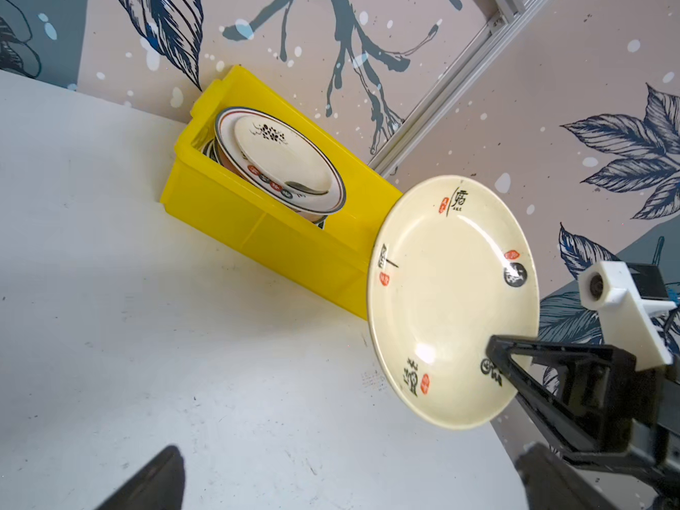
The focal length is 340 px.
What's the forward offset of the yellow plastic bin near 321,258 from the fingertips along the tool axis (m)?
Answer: approx. 0.33 metres
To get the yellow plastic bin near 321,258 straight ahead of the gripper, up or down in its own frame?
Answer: down
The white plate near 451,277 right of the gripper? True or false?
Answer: true
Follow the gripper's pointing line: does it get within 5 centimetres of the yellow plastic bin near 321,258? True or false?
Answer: false
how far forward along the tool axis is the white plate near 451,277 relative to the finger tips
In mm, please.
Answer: approx. 155 millimetres
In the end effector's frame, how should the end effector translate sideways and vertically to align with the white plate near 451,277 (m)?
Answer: right by 0.07 metres and down by 0.03 metres
